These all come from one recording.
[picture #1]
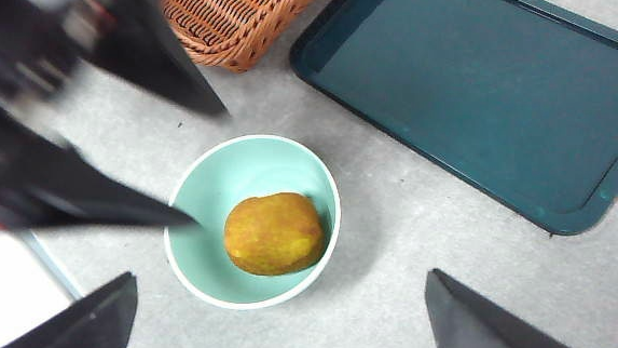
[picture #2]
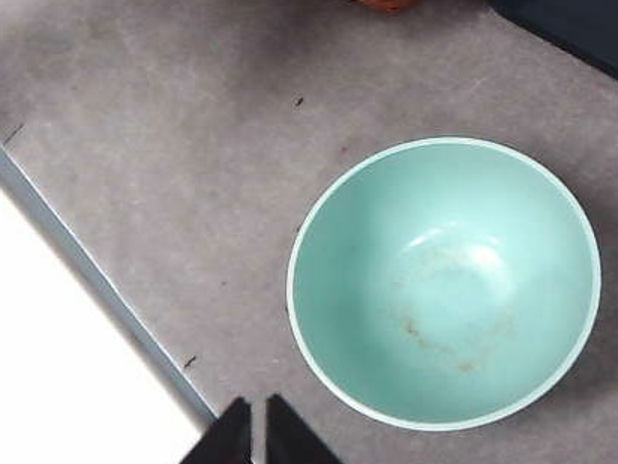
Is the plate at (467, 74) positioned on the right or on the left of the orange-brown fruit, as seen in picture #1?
right
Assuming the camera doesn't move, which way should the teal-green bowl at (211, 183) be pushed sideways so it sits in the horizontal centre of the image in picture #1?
right
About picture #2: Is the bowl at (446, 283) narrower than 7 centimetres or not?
No.
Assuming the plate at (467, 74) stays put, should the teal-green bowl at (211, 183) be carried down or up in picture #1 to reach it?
up
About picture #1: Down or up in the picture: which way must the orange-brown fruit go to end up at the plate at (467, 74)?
up
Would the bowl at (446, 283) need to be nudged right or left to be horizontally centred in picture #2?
left
